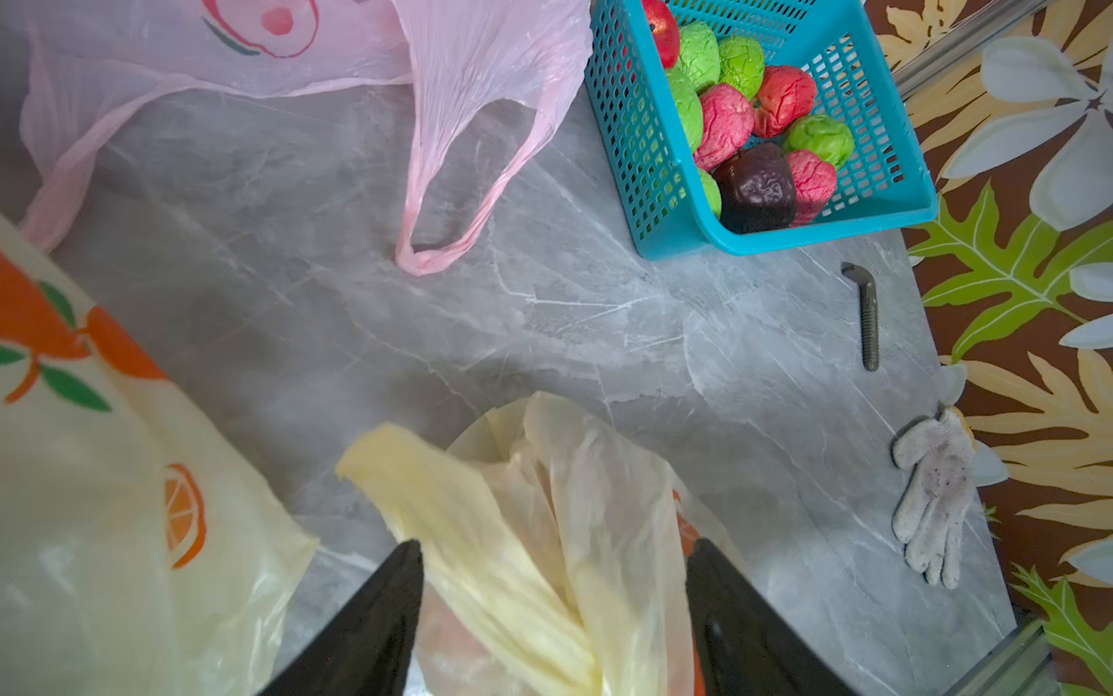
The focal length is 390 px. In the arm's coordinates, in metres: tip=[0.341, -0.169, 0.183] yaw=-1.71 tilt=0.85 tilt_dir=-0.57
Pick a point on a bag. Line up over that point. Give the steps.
Bag: pixel (117, 54)
Spot straight below the gripper: (437, 504)
Error right in the image ~ -0.191 m
Error up in the image ~ 0.224 m
Image right, in the arm's axes = (cos(yaw), sin(yaw)) = (cos(-1.71), sin(-1.71)) = (-0.139, -0.990)
Image up, in the arm's axes = (-sin(yaw), cos(yaw)) = (0.990, -0.139)
Move = error right * image right + error up * image up = -0.191 * (-0.139, -0.990) + 0.224 * (0.990, -0.139) = (0.248, 0.158) m
Target = tip + move = (0.341, -0.169) + (0.248, 0.158) = (0.589, -0.011) m
Distance to move = sqrt(0.248**2 + 0.158**2) = 0.294 m
Lined up to begin with (within 0.02 m)? 0.294 >= 0.02, so no
